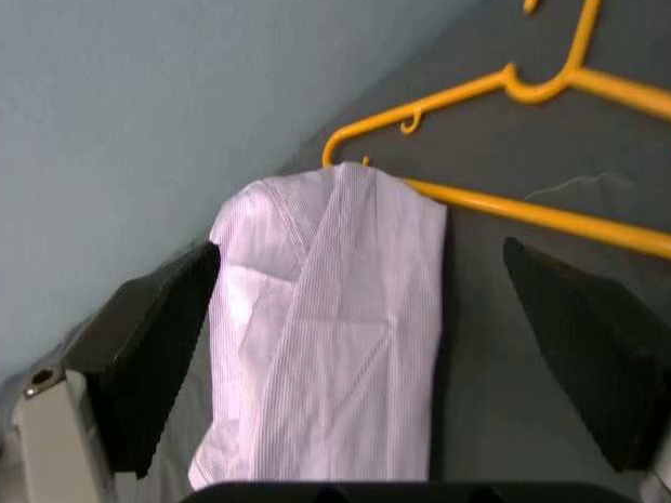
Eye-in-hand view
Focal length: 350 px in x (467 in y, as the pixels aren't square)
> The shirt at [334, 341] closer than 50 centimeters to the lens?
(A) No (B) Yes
(B) Yes
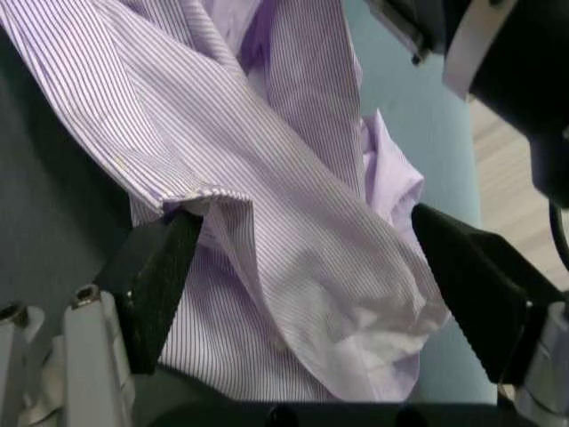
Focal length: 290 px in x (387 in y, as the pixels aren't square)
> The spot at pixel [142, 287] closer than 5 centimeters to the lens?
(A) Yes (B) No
(B) No
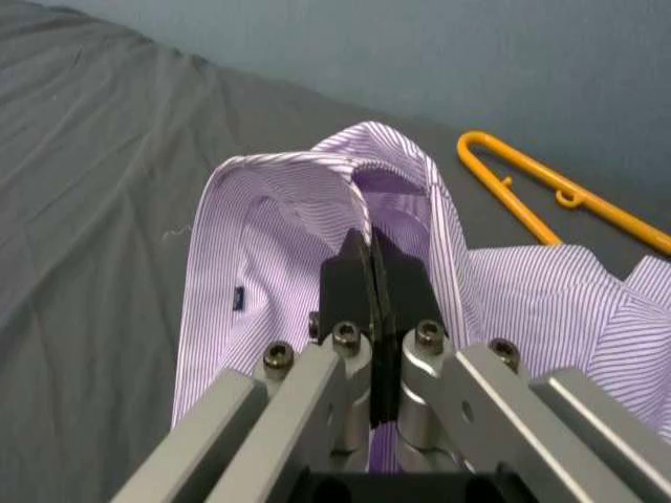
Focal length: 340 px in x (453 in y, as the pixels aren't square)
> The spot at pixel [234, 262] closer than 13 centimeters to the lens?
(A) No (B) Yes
(A) No
